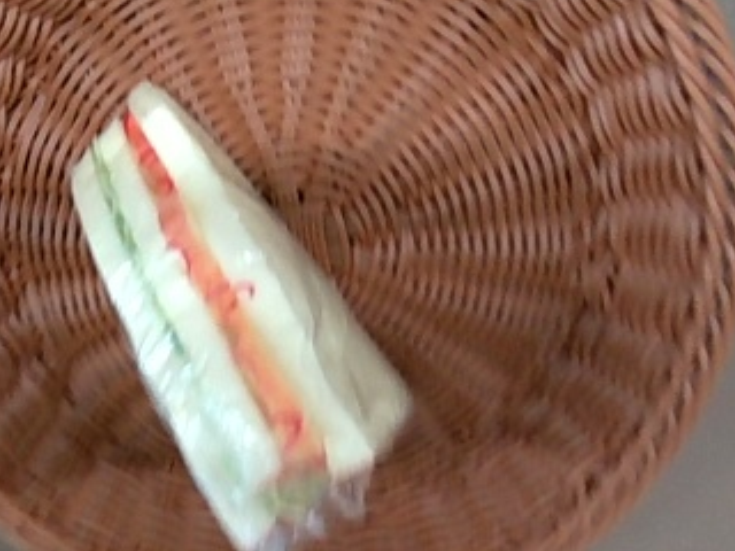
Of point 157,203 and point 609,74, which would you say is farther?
point 609,74

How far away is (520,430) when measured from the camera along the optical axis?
347mm

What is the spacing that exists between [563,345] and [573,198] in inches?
2.18

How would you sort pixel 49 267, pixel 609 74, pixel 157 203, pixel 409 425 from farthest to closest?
pixel 409 425
pixel 49 267
pixel 609 74
pixel 157 203

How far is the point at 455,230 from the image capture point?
0.329m

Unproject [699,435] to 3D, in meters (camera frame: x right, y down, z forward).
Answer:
(0.137, 0.066, 0.371)

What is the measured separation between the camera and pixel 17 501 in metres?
0.312

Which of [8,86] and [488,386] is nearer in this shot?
[8,86]

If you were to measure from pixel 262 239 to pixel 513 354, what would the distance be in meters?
0.123

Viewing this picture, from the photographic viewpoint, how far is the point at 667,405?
1.002 feet

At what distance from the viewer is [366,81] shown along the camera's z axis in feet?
1.030

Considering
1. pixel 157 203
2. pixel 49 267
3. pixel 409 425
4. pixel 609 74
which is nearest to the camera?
pixel 157 203

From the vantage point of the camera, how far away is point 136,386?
1.120 ft

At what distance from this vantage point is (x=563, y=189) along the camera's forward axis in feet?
1.073

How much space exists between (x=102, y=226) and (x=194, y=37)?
0.238ft

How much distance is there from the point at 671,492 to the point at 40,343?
0.877ft

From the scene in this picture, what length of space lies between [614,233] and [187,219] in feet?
0.499

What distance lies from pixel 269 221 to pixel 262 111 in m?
0.056

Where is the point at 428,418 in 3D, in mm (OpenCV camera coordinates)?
(24, 57, 352)

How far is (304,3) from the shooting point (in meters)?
0.308

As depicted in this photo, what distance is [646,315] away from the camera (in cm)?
31.5

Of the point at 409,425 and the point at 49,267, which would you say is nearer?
the point at 49,267

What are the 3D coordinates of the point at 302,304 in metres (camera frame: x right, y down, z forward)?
(-0.019, 0.009, 0.257)
